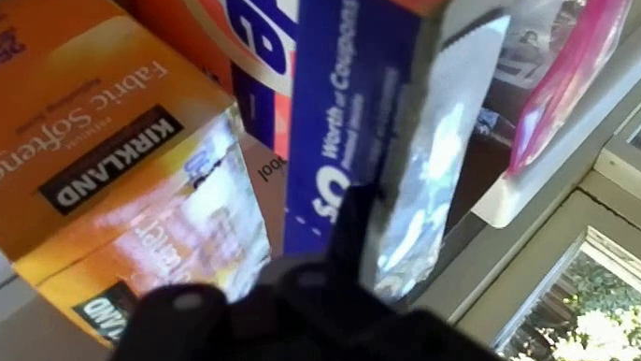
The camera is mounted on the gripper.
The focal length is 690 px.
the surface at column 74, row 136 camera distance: 299mm
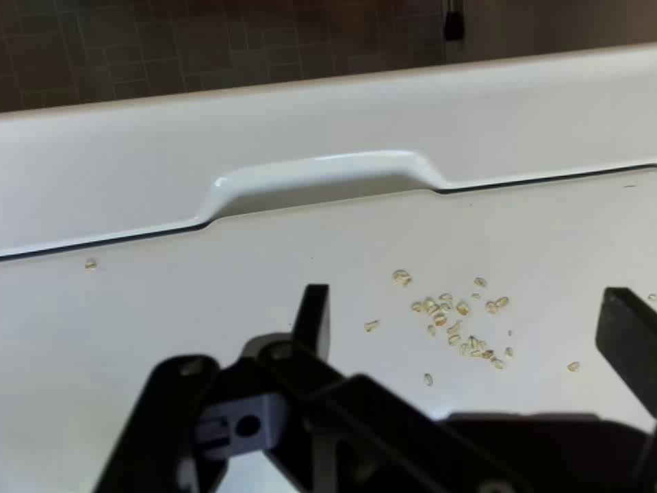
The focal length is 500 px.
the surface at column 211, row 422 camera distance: 103mm
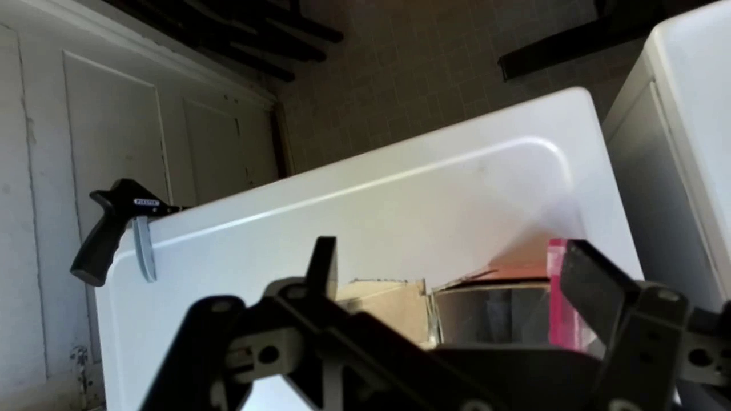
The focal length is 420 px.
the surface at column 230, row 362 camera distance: 92mm
